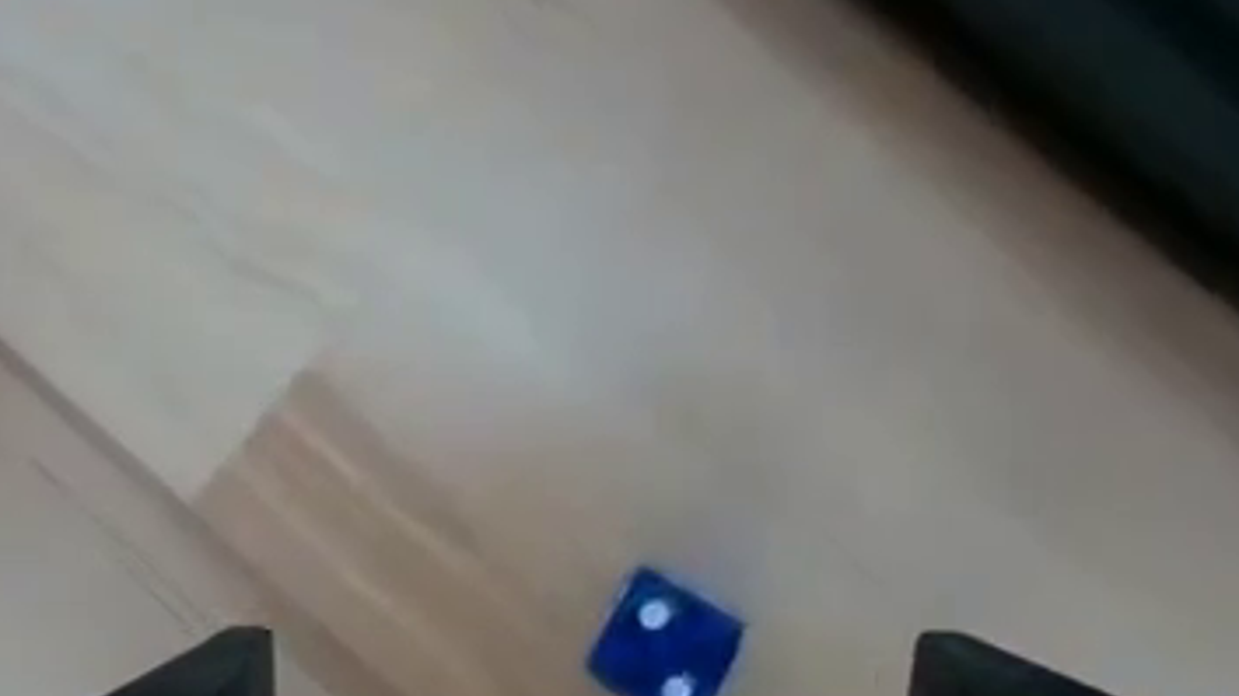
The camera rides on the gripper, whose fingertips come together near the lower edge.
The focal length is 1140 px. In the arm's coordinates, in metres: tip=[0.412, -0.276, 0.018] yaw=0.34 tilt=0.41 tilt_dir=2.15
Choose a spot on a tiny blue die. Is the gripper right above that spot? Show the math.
Tiny blue die: pixel (666, 648)
Spot straight below the gripper: (598, 655)
Error right in the picture ≈ 0.008 m
Error up in the picture ≈ 0.000 m
Picture right, in the arm's axes = (cos(yaw), sin(yaw)) = (cos(0.34), sin(0.34)) = (0.943, 0.333)
Picture up, in the arm's axes = (-sin(yaw), cos(yaw)) = (-0.333, 0.943)
Move = error right * picture right + error up * picture up = 0.008 * (0.943, 0.333) + 0.000 * (-0.333, 0.943) = (0.008, 0.003) m
Goal = tip + move = (0.412, -0.276) + (0.008, 0.003) = (0.420, -0.273) m
Length of the move = sqrt(0.008^2 + 0.003^2) = 0.009 m
Lined up (within 0.02 m)? 0.009 < 0.02, so yes
